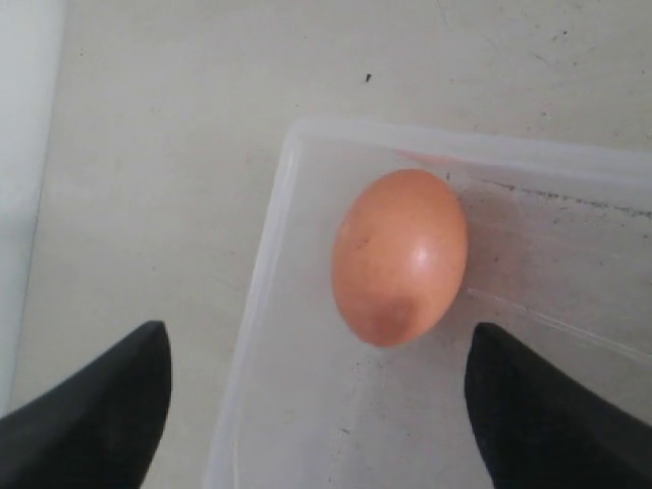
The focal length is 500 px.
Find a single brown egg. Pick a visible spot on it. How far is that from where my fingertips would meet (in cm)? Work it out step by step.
Where the fingertips would meet: at (322, 358), depth ≈ 12.0 cm
Single brown egg: at (399, 256), depth ≈ 14.0 cm
Ahead = object depth − fingertip depth = 14.0 − 12.0 = 2.0 cm
Right of the fingertips ≈ 2.2 cm
Down from the fingertips ≈ -2.3 cm
Total distance = √(ahead² + right² + down²) = √(2.0² + 2.2² + (-2.3)²) = 3.8 cm
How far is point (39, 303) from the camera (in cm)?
51.7
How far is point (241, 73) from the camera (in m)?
0.30
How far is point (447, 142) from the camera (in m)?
0.19
